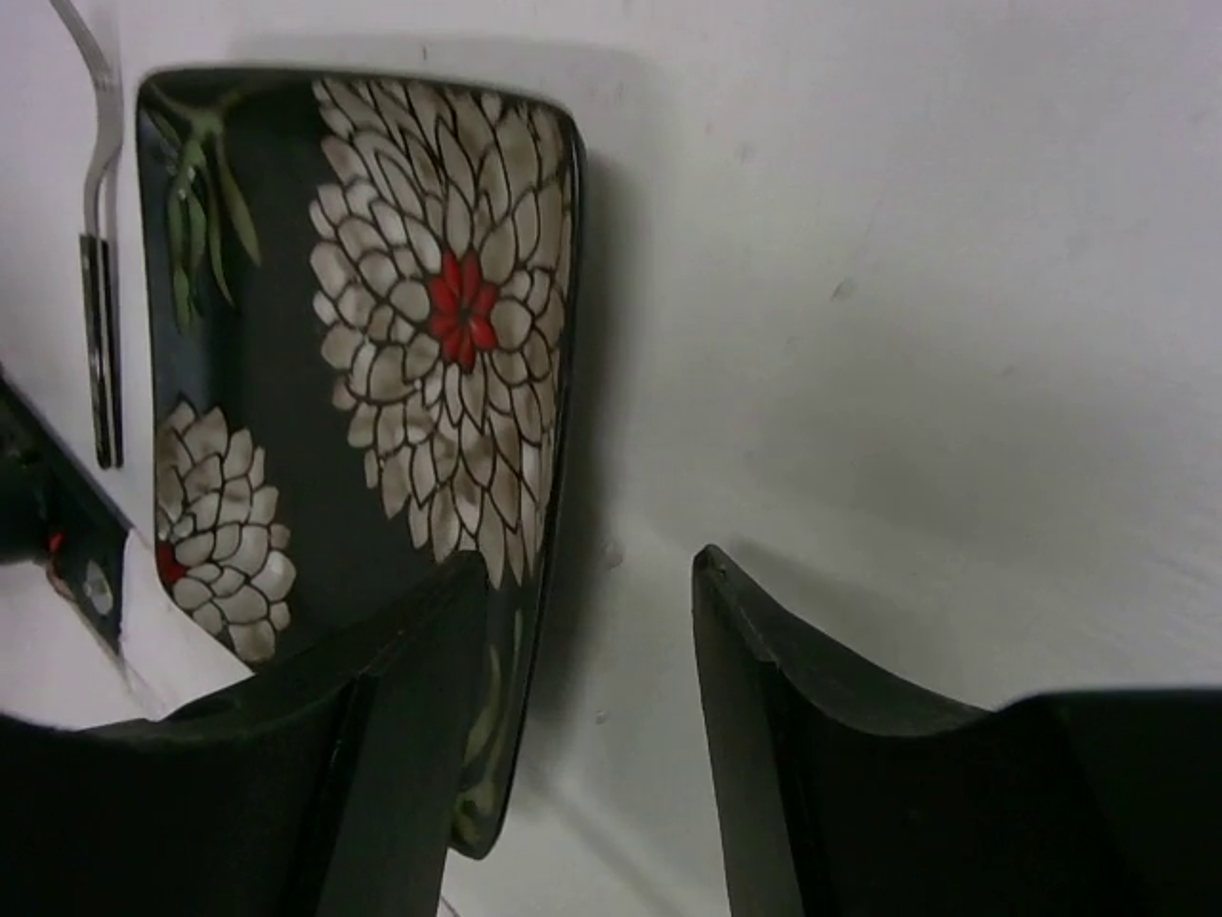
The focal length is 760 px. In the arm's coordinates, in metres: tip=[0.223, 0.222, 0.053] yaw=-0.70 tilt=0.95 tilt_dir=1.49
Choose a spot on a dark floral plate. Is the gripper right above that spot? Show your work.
Dark floral plate: at (363, 237)
Where the gripper would land: (667, 535)
Error right in the picture: about -0.085 m
Error up in the picture: about 0.072 m
Picture right, in the arm's axes = (cos(yaw), sin(yaw)) = (cos(-0.70), sin(-0.70)) = (0.765, -0.644)
Picture up, in the arm's axes = (-sin(yaw), cos(yaw)) = (0.644, 0.765)
Move = error right * picture right + error up * picture up = -0.085 * (0.765, -0.644) + 0.072 * (0.644, 0.765) = (-0.019, 0.110) m
Target = tip + move = (0.223, 0.222) + (-0.019, 0.110) = (0.204, 0.332) m
Distance to move = sqrt((-0.019)^2 + 0.110^2) = 0.112 m
Lined up (within 0.02 m)? 0.112 >= 0.02, so no
